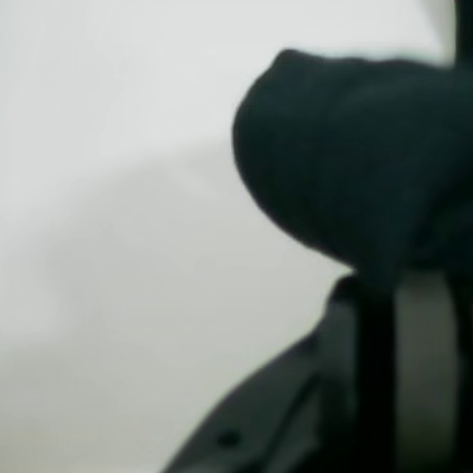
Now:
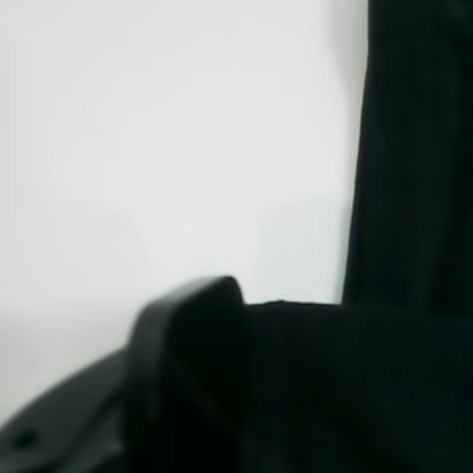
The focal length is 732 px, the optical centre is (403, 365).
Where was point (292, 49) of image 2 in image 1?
out of view
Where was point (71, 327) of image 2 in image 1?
[224, 237]
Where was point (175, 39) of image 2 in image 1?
out of view
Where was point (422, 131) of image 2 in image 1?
out of view
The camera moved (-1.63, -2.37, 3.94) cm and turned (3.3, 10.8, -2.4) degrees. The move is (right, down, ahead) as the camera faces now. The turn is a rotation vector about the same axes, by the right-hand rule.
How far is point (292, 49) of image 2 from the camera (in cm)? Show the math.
Match in image 1: out of view, so can't triangulate
Depth by eye ≈ 19.5 cm
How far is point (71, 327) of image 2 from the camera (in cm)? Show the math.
Match in image 1: (224, 237)
Lens distortion: small
Corrected for the turn = (224, 237) rotated by (-3.3, -10.8, 2.4) degrees = (76, 262)
Disparity in y = 262 - 327 = -65 px
Pixels from centre = 262 - 365 = -103 px
Depth = (focal length · move down - pixels from centre · move ahead) / disparity = (732 · (-2.37) - (-103) · 3.94) / (-65) = (-1734.84 - (-405.82)) / (-65) = -1329.02 / (-65) = 20.4 cm
